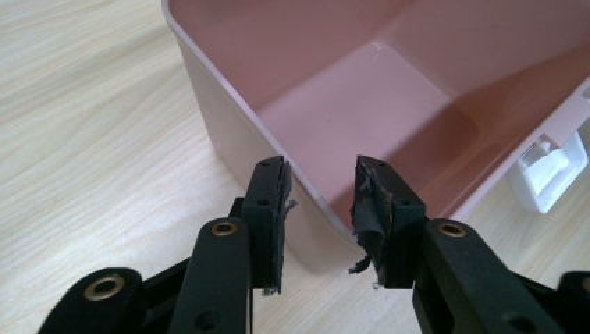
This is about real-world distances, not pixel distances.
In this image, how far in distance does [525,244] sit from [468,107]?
0.407ft

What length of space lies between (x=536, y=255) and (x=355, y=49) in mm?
236

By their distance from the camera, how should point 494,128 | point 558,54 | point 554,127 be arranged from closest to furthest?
point 554,127, point 558,54, point 494,128

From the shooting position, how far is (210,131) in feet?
0.70

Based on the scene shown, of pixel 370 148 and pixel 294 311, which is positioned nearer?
pixel 294 311

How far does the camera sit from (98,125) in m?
0.24

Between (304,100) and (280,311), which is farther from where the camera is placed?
(304,100)

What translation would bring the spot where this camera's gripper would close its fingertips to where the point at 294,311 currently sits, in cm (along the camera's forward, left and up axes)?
(8.7, 1.0, -8.8)

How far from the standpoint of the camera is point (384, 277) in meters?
0.08

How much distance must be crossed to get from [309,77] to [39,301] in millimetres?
259

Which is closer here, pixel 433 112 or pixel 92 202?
pixel 92 202

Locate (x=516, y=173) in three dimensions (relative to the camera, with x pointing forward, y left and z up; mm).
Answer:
(133, -99, -3)

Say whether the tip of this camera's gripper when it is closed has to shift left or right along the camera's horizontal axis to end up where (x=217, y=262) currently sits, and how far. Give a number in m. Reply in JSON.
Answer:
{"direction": "left", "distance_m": 0.025}

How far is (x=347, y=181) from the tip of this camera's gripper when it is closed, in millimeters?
132

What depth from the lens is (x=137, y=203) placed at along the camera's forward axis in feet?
0.72

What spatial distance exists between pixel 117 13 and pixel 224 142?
216 millimetres

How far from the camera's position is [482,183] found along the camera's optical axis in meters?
0.09

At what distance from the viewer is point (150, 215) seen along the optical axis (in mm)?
218

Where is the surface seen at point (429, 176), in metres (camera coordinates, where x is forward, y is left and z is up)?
(0.251, -0.112, -0.007)

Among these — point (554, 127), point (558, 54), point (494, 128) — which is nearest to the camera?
point (554, 127)

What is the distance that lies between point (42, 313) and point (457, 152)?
326 mm

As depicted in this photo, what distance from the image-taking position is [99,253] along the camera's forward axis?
204mm

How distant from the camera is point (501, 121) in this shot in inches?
9.92

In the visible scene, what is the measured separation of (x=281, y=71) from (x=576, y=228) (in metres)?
0.28

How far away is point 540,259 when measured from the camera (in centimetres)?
23.2

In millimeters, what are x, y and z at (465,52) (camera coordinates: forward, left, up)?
(251, -143, 96)

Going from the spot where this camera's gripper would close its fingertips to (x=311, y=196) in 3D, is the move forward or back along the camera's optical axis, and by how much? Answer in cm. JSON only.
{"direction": "back", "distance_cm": 2.6}
